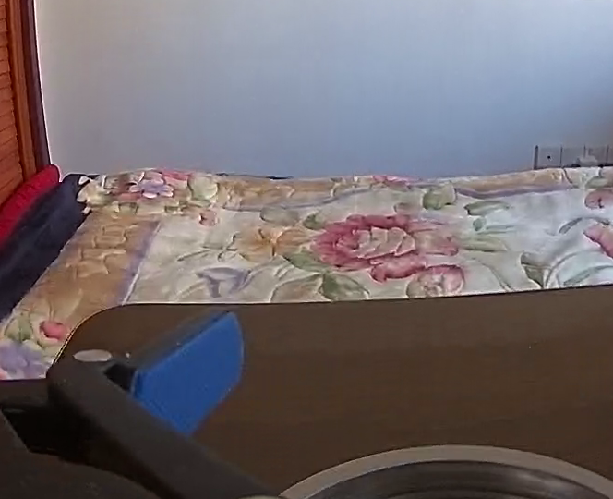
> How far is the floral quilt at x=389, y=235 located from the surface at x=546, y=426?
Just about 0.93 m.
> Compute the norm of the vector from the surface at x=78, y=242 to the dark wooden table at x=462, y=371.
I'd say 0.95 m.
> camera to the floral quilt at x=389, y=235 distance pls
Close to 1.32 m.
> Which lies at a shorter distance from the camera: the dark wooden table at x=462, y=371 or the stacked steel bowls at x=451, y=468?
The stacked steel bowls is the nearer one.
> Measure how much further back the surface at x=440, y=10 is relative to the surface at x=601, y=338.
Something like 1.60 m.
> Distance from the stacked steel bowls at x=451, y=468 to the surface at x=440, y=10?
Roughly 2.03 m.
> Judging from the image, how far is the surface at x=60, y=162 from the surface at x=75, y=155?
~0.07 m
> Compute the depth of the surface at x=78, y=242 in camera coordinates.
That's 1.24 m.
